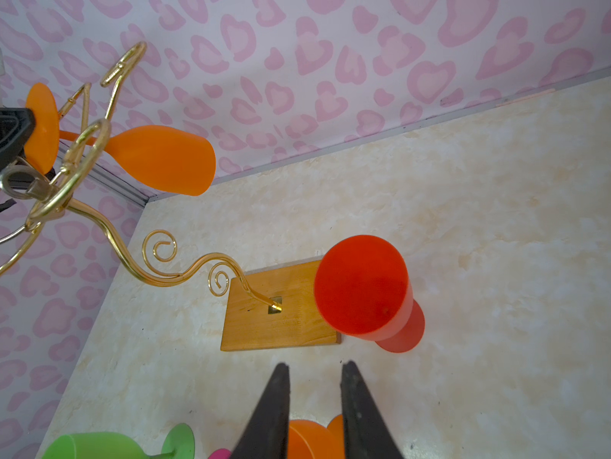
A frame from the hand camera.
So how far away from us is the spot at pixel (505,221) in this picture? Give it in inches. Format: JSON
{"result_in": 13.1}
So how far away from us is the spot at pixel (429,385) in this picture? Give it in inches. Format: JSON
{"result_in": 11.7}
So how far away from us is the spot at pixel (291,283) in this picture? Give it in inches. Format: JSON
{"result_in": 16.7}
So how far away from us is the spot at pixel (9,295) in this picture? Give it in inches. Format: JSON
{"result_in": 24.7}
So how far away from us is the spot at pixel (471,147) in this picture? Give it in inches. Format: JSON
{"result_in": 15.7}
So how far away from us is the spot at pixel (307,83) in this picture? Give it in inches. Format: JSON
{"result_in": 18.3}
